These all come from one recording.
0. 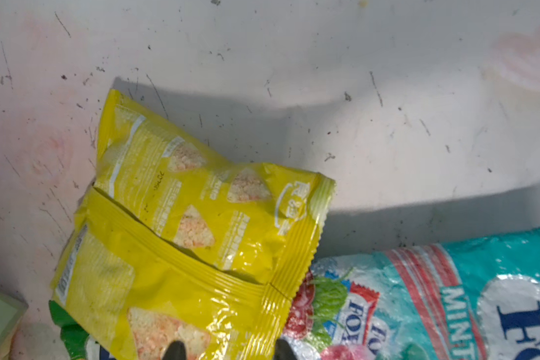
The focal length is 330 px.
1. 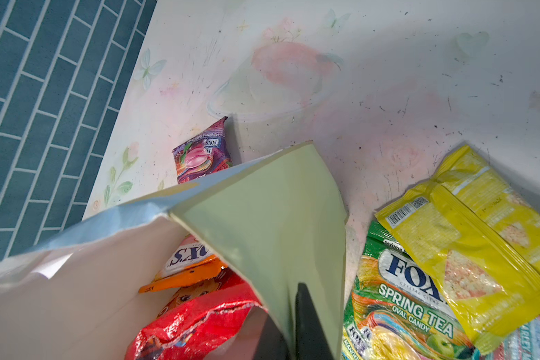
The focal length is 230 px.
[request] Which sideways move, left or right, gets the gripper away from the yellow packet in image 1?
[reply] left
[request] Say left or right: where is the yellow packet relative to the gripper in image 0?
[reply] left
